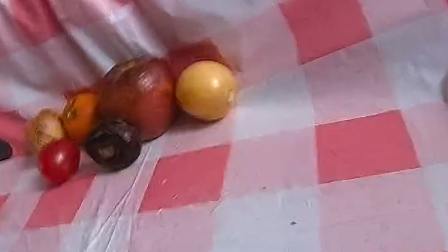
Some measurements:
1. Is the reddish-brown fruit near 136,90 more than 80mm in width? (Y/N)
N
